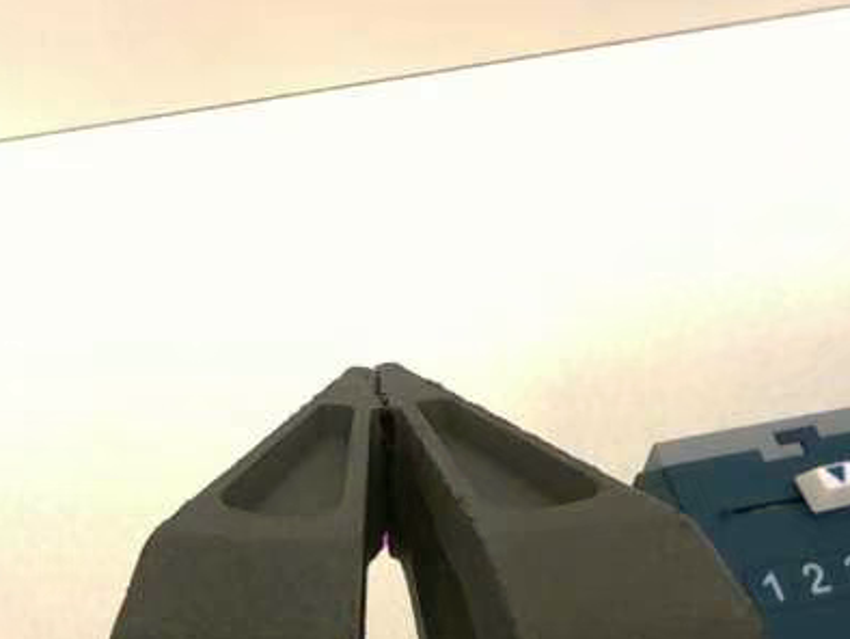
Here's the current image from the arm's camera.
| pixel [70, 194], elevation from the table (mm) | 0 |
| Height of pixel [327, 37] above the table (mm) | 42 |
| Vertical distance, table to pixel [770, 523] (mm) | 88 |
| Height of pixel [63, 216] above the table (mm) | 0 |
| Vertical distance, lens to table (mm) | 417 |
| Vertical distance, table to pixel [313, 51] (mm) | 32 |
